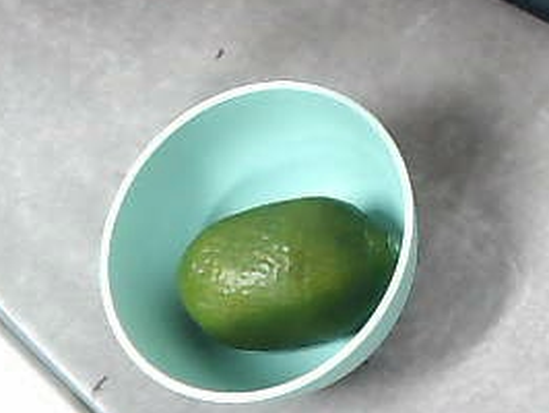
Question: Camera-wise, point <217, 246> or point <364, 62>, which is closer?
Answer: The nearer one is point <217, 246>.

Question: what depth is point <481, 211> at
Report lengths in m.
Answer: Roughly 0.356 m from the viewpoint.

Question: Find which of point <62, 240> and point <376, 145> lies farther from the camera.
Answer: Farther: point <62, 240>

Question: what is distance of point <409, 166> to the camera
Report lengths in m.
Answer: I'd say 0.378 m.

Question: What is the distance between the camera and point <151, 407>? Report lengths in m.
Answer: It's 0.384 m away.

